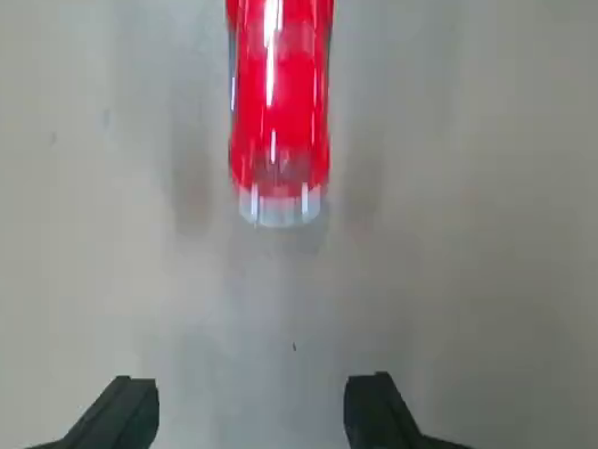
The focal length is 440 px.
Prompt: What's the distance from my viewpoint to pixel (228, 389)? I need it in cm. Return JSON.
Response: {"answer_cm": 23.7}

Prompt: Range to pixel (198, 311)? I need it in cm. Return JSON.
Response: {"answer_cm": 22.5}

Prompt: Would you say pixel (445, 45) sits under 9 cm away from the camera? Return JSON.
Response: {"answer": false}

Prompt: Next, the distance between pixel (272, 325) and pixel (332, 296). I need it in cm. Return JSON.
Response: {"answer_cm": 3.5}

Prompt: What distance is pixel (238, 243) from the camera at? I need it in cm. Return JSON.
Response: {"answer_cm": 21.8}

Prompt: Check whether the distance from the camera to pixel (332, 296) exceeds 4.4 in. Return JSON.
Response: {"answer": true}

